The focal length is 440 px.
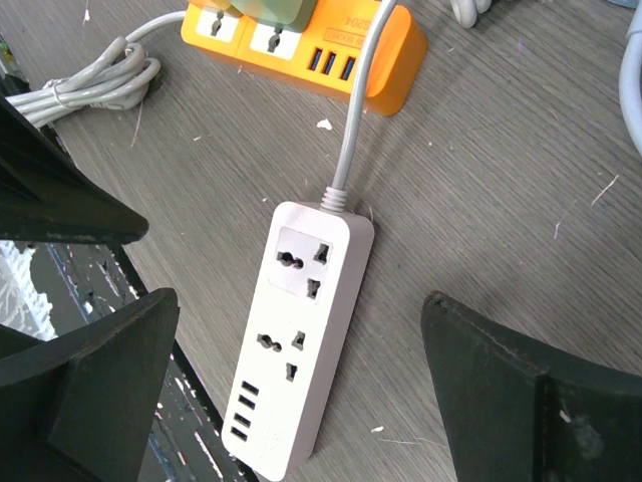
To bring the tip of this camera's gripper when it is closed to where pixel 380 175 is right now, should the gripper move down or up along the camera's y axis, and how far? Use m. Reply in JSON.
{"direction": "up", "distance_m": 0.058}

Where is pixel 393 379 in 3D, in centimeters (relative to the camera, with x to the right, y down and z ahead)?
(4.1, 7.8, 24.6)

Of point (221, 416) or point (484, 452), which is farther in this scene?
point (221, 416)

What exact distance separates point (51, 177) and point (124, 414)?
10.1 cm

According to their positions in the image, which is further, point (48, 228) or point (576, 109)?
point (576, 109)

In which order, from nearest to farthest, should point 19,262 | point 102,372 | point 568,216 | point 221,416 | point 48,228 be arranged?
point 102,372
point 48,228
point 568,216
point 221,416
point 19,262

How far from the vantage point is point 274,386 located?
0.24m

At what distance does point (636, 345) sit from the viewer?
0.20 meters

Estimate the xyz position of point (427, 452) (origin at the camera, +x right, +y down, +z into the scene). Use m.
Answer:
(0.058, 0.115, 0.236)

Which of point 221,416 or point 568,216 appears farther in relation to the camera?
point 221,416

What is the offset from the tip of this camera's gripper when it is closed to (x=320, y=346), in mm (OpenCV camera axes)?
(8, 36, 80)

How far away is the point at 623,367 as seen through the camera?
0.20 metres

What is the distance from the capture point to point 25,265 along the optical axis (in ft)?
1.36

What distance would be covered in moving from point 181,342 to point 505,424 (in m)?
0.28

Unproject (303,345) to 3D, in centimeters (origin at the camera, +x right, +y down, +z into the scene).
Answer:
(-1.0, 5.7, 23.3)

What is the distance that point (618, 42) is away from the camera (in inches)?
8.00

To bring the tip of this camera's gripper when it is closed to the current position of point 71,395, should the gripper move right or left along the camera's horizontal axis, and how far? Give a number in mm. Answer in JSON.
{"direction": "left", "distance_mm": 39}

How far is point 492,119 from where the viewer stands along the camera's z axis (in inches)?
8.94

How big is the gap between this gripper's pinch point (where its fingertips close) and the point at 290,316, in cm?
9.0

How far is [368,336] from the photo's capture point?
254 millimetres

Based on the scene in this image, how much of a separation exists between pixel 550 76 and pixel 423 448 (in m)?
0.20

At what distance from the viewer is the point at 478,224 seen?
0.23 meters

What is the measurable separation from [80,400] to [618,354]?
0.22 meters

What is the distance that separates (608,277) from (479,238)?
0.06 metres

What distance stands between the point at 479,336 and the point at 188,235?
260 millimetres

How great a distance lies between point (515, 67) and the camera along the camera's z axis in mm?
223

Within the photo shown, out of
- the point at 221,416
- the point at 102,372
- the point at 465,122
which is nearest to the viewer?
the point at 102,372
